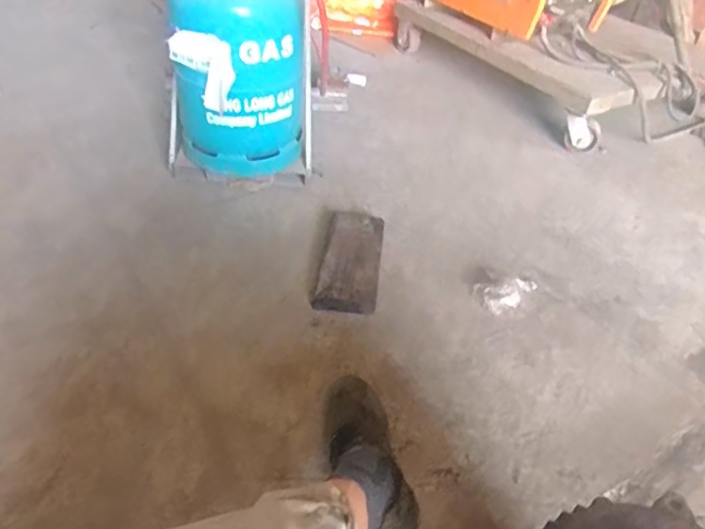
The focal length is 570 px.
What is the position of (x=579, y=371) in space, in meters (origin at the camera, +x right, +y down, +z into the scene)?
(0.409, 0.193, 1.035)

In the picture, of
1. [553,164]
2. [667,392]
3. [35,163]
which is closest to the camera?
[667,392]

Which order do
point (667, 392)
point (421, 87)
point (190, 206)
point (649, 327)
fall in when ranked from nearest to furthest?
point (667, 392) < point (649, 327) < point (190, 206) < point (421, 87)

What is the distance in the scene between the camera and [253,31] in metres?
1.217

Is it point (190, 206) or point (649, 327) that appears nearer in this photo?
point (649, 327)

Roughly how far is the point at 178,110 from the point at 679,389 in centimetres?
125.4

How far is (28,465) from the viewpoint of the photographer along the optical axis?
0.813 metres

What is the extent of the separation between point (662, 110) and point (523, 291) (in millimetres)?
980

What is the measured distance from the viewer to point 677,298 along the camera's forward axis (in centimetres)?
120.7

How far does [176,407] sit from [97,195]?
25.11 inches

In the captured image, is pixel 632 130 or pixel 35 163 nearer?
pixel 35 163

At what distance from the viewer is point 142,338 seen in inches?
39.81

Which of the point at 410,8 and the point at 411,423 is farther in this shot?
the point at 410,8

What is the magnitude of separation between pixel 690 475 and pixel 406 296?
0.553 meters

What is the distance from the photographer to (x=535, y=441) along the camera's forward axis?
91.5 centimetres

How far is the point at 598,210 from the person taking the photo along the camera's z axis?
146.2 cm

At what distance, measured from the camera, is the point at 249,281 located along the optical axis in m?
1.159

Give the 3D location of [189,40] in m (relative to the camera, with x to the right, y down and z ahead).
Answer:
(-0.329, -0.454, 1.162)

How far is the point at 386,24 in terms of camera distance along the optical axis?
98.37 inches

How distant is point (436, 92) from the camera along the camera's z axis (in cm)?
211.0

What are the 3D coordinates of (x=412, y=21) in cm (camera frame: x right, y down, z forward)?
(22.4, -90.5, 213.8)

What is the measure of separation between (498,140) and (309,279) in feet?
3.005

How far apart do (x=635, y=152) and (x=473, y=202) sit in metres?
0.620
